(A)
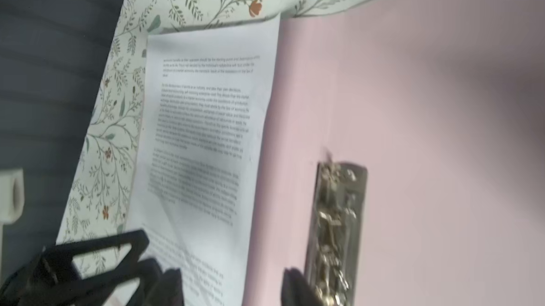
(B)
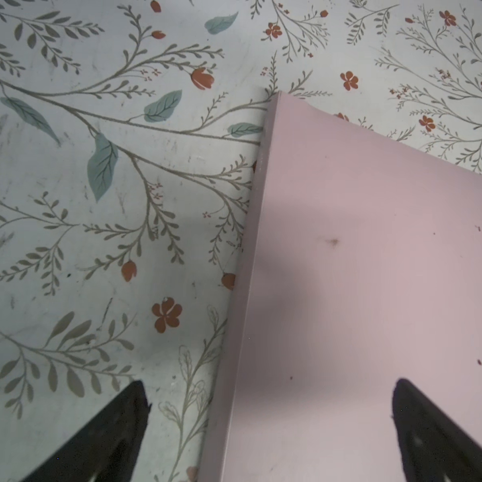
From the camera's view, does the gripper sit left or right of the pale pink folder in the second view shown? left
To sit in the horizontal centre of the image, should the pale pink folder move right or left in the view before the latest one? left
